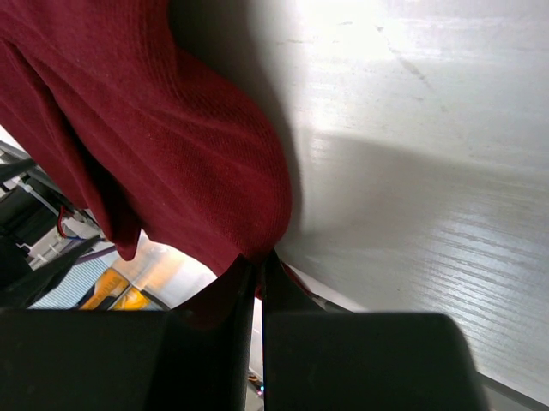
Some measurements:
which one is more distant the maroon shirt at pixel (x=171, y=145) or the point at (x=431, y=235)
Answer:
the maroon shirt at pixel (x=171, y=145)
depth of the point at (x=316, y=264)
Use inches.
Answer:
4.9 inches
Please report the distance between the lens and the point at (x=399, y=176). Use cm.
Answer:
6.8 centimeters
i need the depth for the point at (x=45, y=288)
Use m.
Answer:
0.283 meters
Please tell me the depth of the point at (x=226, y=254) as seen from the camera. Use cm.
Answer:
14.9 centimeters
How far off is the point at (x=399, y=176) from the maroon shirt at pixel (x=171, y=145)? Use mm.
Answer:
67 millimeters
